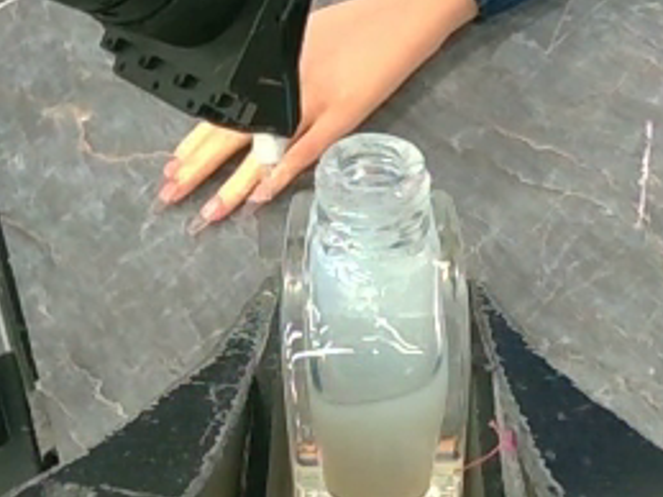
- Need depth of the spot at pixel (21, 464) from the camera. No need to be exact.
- approx. 0.48 meters
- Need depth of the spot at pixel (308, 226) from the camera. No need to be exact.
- approx. 0.11 meters
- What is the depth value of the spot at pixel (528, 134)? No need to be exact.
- approx. 0.52 meters
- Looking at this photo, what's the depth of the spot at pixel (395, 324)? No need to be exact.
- approx. 0.11 meters
